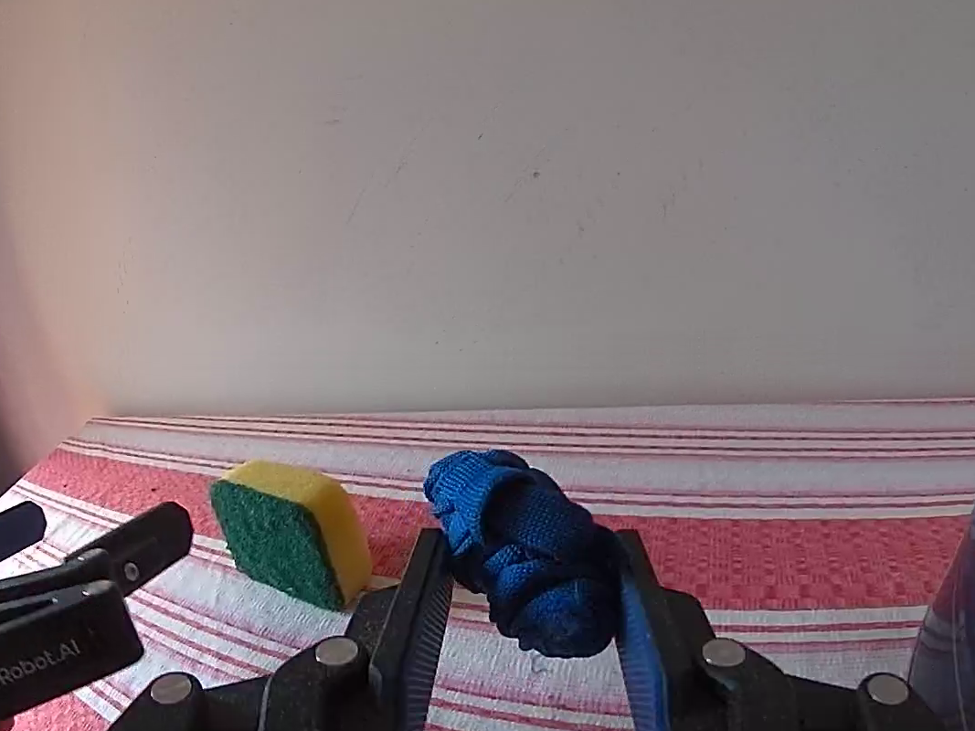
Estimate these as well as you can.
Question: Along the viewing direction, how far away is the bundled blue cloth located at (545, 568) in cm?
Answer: 10cm

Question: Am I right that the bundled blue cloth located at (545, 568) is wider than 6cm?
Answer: No

